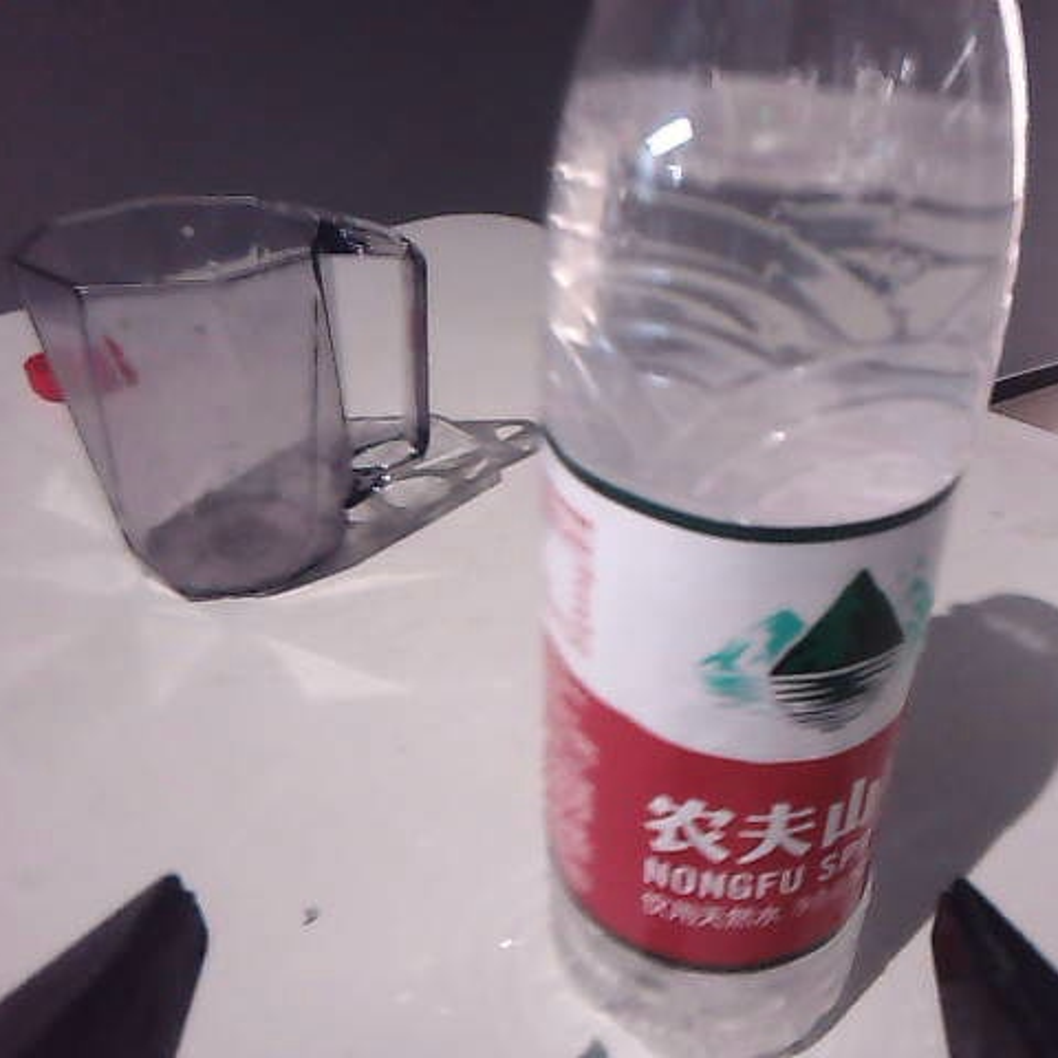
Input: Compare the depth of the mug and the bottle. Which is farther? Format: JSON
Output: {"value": "mug"}
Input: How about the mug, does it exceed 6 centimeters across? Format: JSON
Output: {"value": true}
